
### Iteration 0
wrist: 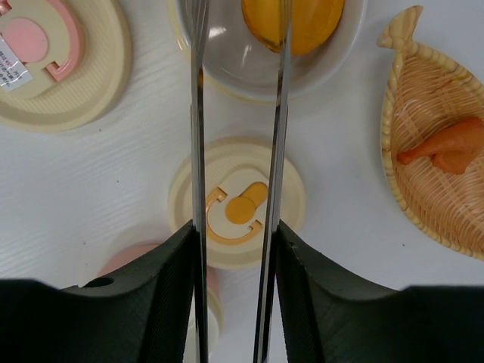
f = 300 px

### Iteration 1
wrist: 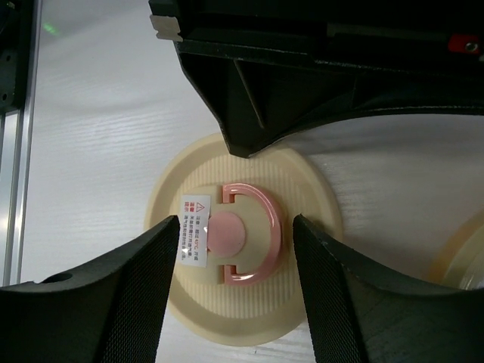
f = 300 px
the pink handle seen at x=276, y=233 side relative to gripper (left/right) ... Right.

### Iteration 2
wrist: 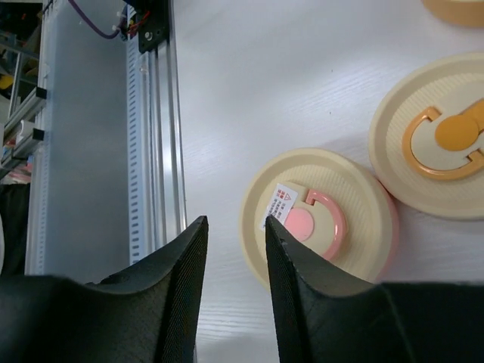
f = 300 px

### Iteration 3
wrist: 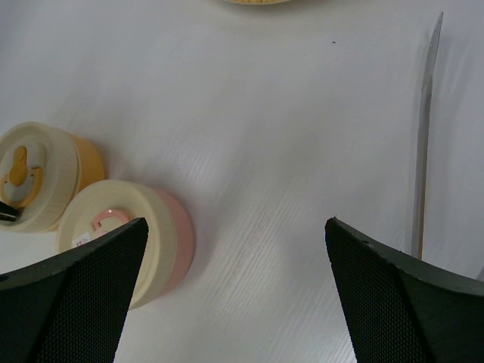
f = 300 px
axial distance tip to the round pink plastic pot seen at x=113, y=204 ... 3in.
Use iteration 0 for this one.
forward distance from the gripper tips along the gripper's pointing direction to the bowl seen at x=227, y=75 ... 4in.
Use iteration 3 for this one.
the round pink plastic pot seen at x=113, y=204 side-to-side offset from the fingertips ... 4in to the left.
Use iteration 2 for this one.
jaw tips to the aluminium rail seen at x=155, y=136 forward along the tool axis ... 10in.
